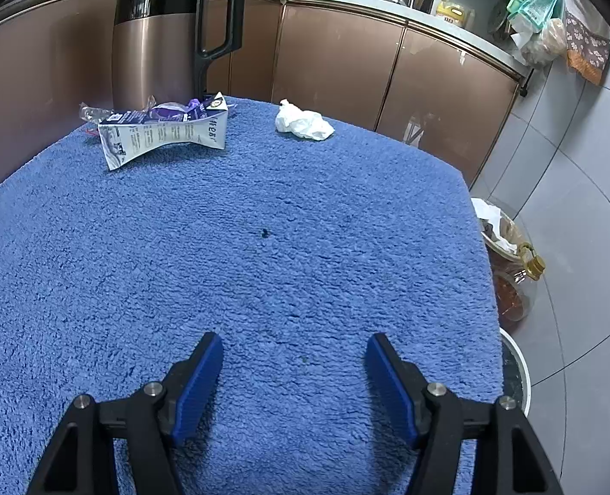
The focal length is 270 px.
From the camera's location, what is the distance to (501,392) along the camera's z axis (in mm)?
112

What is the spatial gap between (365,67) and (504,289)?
0.835 m

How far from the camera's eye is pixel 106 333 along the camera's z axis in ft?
0.343

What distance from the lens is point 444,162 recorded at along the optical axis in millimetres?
343

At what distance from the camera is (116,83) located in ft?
0.809

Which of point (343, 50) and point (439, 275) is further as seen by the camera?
point (343, 50)

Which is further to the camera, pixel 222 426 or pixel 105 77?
pixel 105 77

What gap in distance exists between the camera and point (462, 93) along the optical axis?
689 millimetres

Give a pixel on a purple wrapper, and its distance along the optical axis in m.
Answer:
(174, 107), 0.246 m

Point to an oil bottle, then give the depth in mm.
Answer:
(518, 283), 518 mm

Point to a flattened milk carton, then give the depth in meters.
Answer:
[166,135], 0.206 meters

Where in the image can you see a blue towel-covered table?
(169, 257)

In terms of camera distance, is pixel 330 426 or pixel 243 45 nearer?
pixel 330 426

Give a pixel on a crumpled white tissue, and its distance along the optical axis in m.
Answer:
(303, 122), 0.284 m

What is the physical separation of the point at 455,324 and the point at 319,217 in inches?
4.77

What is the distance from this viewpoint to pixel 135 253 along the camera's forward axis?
143mm

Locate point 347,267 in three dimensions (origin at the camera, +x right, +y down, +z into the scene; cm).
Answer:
(2.7, 1.2, 16.4)

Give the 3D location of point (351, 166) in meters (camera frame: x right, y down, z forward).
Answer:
(0.048, -0.085, 0.263)

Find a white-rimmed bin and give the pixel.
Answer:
[518,377]

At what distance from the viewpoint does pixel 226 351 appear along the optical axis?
0.114 meters

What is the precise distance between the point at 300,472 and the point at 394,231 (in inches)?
6.87

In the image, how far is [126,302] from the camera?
0.120 m

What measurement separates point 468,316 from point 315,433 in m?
0.126
